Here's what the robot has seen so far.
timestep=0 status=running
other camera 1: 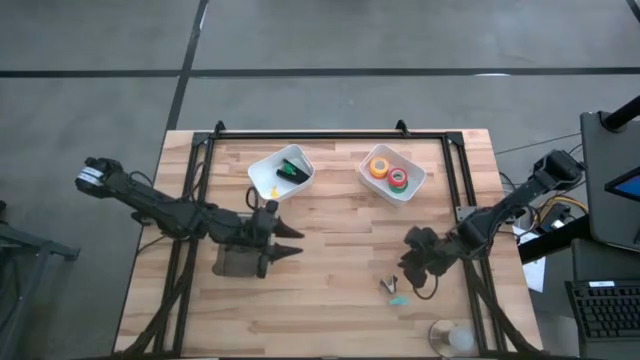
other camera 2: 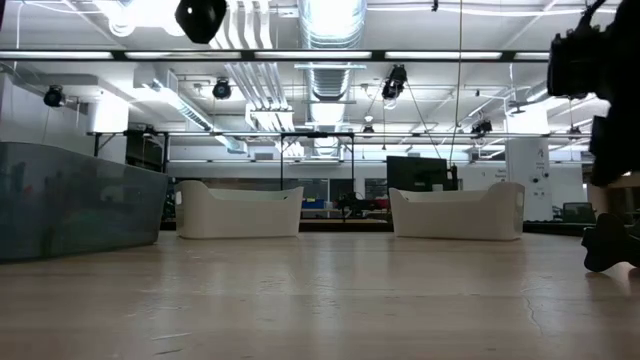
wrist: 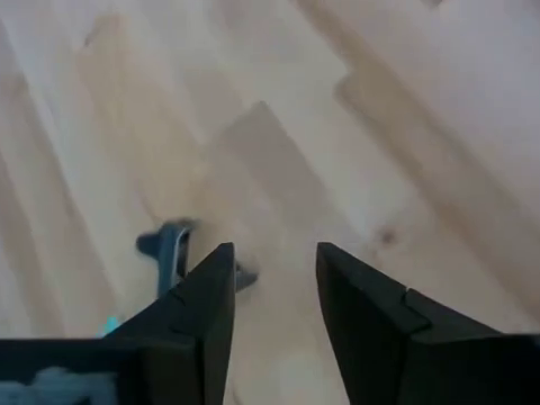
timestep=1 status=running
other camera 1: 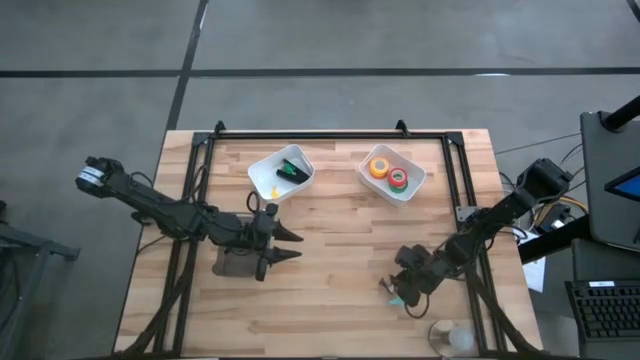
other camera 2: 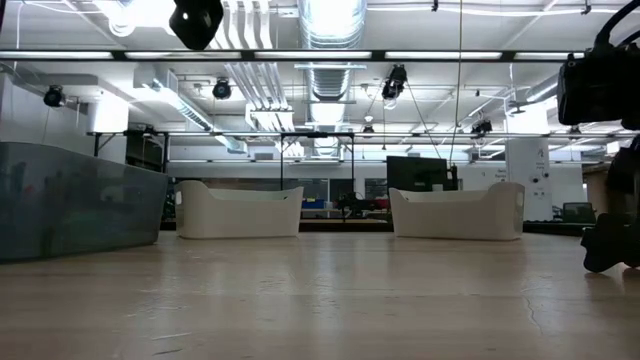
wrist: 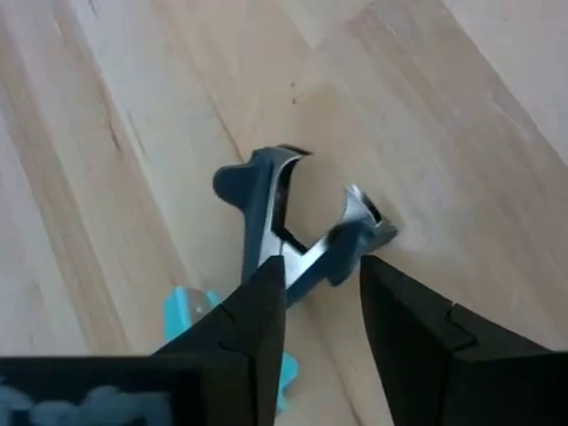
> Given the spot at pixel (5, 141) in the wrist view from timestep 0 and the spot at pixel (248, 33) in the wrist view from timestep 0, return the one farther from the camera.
The spot at pixel (5, 141) in the wrist view from timestep 0
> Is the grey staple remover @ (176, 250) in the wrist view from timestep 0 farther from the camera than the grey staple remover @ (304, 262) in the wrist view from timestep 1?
Yes
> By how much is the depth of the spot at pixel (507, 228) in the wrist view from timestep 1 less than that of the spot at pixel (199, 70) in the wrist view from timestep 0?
10 cm
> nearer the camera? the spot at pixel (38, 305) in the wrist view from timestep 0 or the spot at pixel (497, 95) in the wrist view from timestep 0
The spot at pixel (497, 95) in the wrist view from timestep 0
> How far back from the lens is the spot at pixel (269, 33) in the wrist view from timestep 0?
Approximately 20 cm
